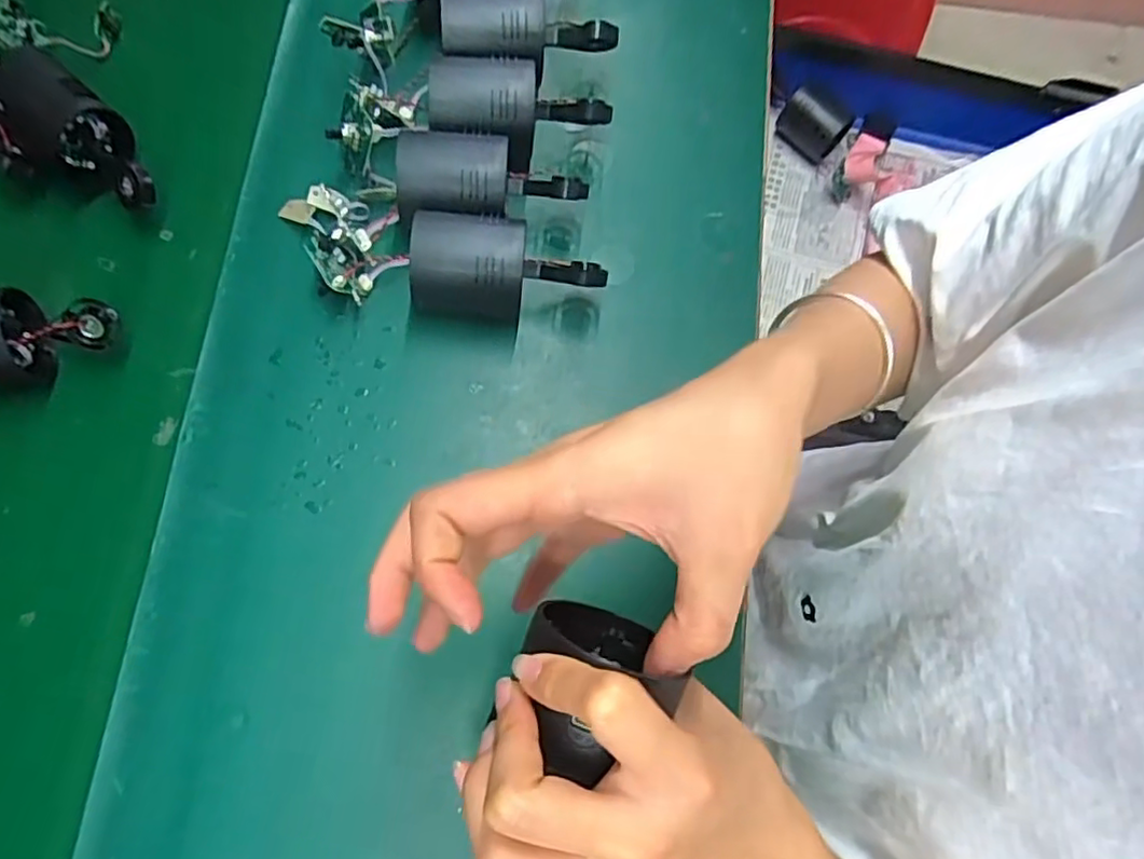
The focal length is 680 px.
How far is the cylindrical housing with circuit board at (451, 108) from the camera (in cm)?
43.0
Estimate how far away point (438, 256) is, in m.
0.384
